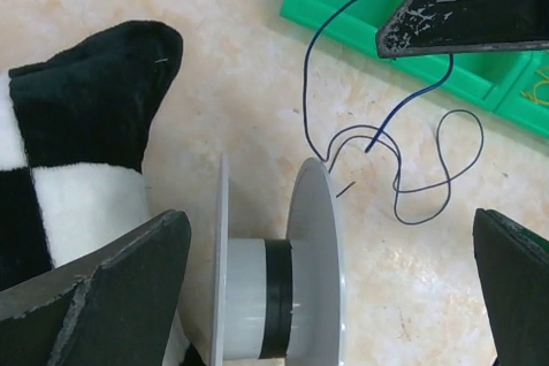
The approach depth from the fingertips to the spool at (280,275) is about 6cm.
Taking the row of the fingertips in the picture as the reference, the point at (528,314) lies below it.
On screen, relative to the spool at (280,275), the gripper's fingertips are higher.
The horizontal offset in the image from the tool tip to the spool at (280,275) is 3cm left.
